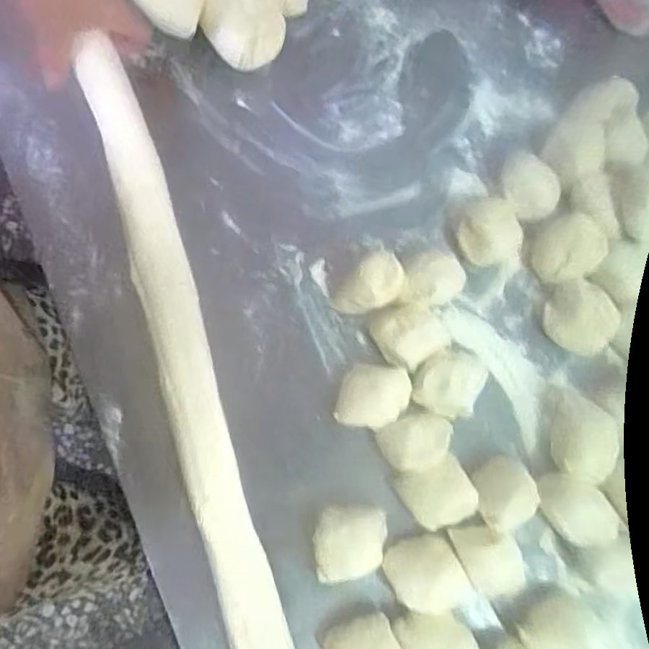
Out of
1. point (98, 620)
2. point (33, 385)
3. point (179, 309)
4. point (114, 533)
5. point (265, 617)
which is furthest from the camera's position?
point (98, 620)

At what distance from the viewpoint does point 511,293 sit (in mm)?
473

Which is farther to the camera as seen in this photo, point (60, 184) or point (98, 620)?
point (98, 620)

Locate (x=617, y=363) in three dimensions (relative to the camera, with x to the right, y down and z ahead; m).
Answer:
(0.232, 0.031, 0.453)

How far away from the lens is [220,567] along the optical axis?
39.4 cm

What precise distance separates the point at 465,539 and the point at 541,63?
41.3cm

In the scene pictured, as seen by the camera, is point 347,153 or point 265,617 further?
point 347,153

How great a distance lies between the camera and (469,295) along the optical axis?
1.544 ft

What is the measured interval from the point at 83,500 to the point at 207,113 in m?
0.44

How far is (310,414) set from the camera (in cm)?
45.2

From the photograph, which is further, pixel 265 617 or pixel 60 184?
pixel 60 184

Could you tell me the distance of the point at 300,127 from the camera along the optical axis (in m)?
0.50

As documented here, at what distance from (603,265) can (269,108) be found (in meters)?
0.31

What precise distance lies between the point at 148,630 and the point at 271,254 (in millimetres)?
998

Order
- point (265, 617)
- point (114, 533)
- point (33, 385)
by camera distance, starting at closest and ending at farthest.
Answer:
1. point (265, 617)
2. point (33, 385)
3. point (114, 533)

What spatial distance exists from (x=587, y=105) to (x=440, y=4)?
0.17 metres

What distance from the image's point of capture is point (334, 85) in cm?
50.9

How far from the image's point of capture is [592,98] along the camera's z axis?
0.48 metres

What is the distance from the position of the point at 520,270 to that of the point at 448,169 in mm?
107

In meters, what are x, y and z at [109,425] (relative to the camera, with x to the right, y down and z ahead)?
(-0.168, 0.079, 0.449)

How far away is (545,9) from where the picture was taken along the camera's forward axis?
1.728 feet

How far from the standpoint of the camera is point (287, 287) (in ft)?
1.56

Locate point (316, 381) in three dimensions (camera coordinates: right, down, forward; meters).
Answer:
(-0.006, 0.045, 0.459)
